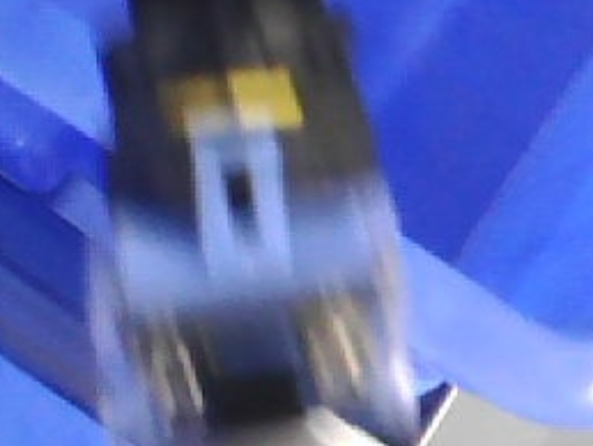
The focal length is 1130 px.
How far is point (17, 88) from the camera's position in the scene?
7.11 inches

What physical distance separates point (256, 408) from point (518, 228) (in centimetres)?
18.6

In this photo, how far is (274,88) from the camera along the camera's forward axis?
13.0 centimetres

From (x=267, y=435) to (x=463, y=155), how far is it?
233mm

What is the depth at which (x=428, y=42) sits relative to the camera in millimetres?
366

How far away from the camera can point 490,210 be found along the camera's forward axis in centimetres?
35.3

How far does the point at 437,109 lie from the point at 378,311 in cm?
23.6

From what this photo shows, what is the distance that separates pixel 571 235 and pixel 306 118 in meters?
0.14

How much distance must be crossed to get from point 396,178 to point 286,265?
22.7cm

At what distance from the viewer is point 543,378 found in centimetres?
18.3

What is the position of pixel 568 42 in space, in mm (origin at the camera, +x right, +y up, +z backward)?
(90, 59, -371)

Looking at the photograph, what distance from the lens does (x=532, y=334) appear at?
0.18m

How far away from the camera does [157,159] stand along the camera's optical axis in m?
0.13

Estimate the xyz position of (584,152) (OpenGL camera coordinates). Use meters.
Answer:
(0.075, 0.018, -0.294)

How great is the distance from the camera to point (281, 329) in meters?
0.13

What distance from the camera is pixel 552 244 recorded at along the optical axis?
263mm

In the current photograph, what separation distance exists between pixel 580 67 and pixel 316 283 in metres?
0.26

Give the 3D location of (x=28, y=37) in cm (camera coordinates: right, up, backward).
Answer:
(-4.3, 3.0, -18.2)
